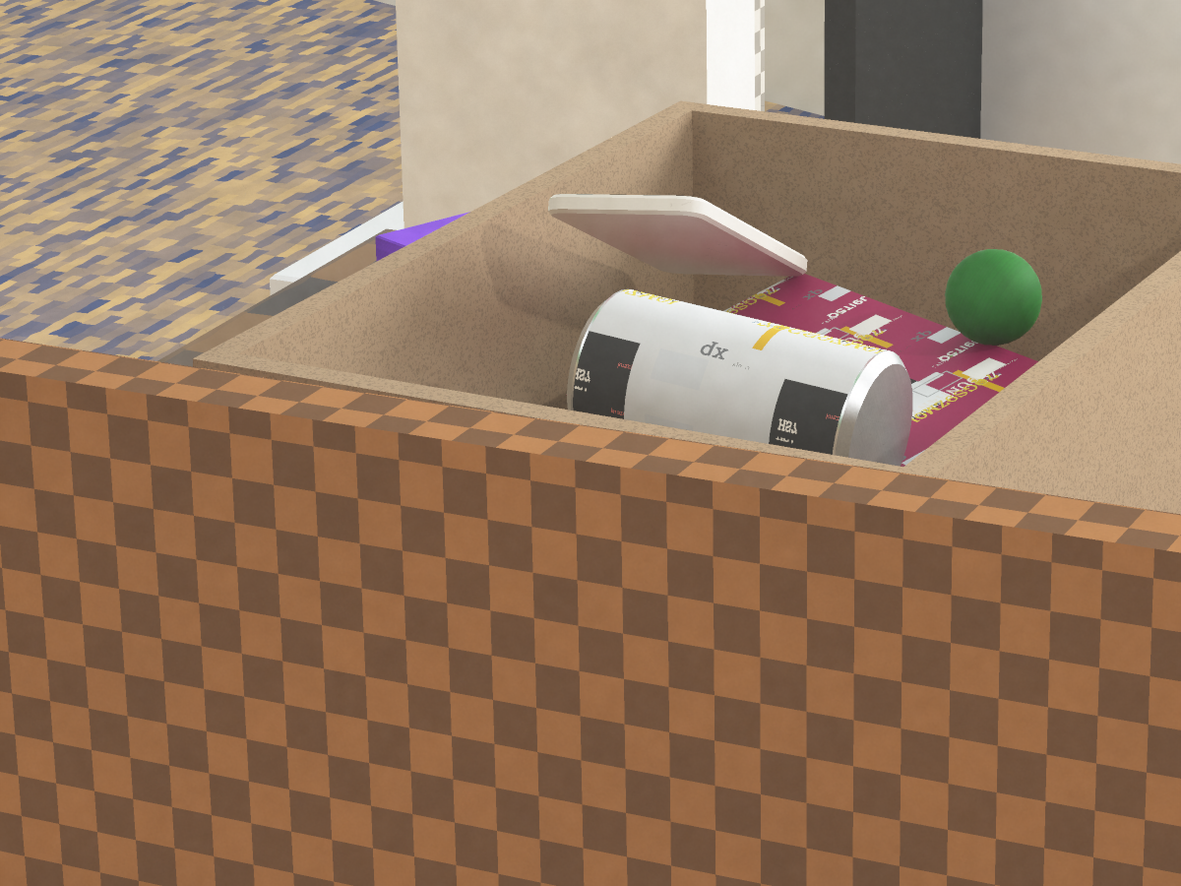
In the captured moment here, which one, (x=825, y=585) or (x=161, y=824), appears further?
(x=161, y=824)

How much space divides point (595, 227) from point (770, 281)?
0.596ft

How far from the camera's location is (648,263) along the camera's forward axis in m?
1.69

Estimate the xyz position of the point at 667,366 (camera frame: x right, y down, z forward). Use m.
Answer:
(0.030, -0.029, 1.478)

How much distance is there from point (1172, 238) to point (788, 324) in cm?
17.2

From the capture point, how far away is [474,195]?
3.00 metres

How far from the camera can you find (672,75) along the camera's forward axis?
2.89m

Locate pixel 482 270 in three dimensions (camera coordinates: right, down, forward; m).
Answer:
(-0.045, -0.072, 1.610)

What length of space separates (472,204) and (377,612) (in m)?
2.16

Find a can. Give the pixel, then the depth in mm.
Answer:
[740, 379], 1465 mm

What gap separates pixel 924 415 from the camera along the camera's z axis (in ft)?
5.07

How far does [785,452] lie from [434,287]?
27.6 centimetres

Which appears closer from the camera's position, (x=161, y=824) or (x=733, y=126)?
(x=161, y=824)

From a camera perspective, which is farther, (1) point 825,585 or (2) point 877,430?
(2) point 877,430

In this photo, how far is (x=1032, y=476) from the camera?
1405 millimetres

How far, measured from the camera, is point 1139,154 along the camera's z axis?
4940mm

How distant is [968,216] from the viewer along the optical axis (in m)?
1.71

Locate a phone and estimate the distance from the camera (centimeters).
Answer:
[678, 234], 160.6 centimeters

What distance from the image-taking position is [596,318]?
4.915 feet
